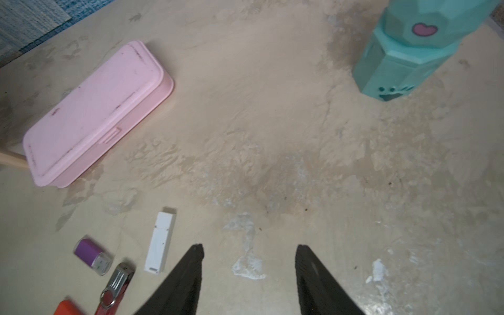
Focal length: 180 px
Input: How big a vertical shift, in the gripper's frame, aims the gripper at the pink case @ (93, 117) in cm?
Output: 3.0 centimetres up
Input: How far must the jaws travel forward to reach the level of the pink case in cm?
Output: about 15.2 centimetres
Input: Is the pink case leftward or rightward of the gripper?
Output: left
